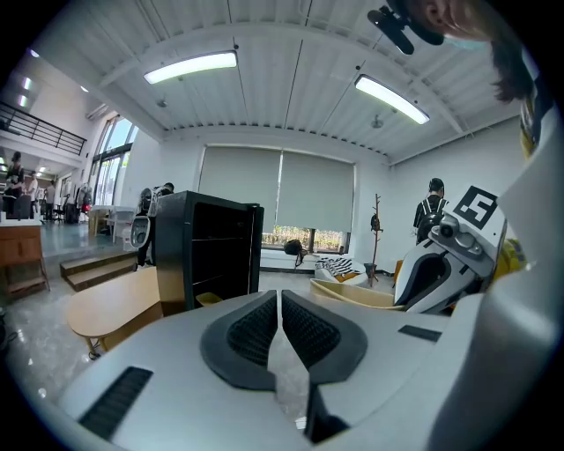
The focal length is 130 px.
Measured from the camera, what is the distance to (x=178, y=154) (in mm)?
2140

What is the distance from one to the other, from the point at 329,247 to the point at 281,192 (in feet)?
4.926

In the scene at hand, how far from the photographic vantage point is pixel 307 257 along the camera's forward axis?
2.399m

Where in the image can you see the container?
(352, 295)

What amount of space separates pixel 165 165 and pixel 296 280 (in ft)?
11.459

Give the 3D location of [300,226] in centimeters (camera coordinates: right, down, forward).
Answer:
(36.2, 2.9, 257.3)

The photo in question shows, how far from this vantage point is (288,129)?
7.464 ft

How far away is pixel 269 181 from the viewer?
2.468 meters

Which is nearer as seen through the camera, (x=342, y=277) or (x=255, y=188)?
(x=342, y=277)

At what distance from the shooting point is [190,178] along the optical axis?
2.221 meters

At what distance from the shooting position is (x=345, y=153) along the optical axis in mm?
2464

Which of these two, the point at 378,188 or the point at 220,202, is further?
the point at 378,188

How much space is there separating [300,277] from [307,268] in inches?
8.47

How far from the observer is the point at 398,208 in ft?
8.140

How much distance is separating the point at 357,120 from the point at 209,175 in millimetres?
2859

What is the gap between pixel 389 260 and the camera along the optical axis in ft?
8.535

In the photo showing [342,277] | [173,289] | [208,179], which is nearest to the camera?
[173,289]

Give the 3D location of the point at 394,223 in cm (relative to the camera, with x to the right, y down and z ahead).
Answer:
(265.6, -4.9, 258.4)
